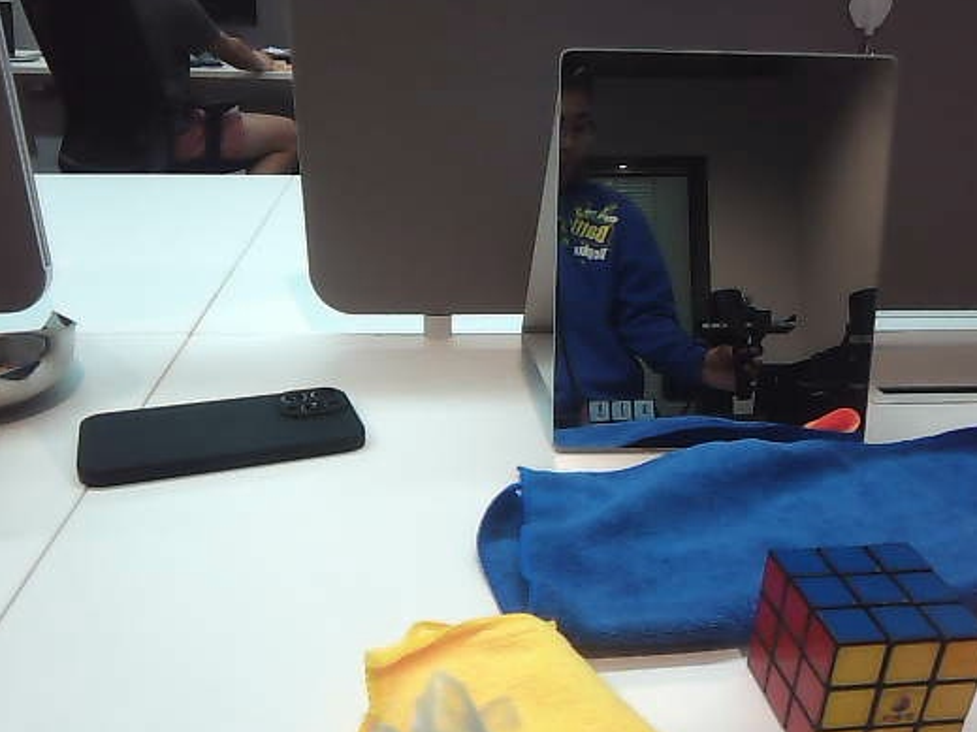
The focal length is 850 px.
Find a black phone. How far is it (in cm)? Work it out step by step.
Pixel: (168, 441)
Edge pixels: (77, 453), (357, 419)
Span in pixels = √((357 − 77)² + (453 − 419)²) = 282 px
Real span ≈ 16.1 cm
Depth = focal length × real span ÷ span in pixels = 850 × 16.1 ÷ 282 = 48.5 cm
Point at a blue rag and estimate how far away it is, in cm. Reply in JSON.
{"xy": [640, 557], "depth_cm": 40.6}
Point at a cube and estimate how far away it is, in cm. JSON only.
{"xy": [866, 653], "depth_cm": 28.6}
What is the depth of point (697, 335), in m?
0.528
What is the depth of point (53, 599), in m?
0.388
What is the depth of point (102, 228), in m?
1.013
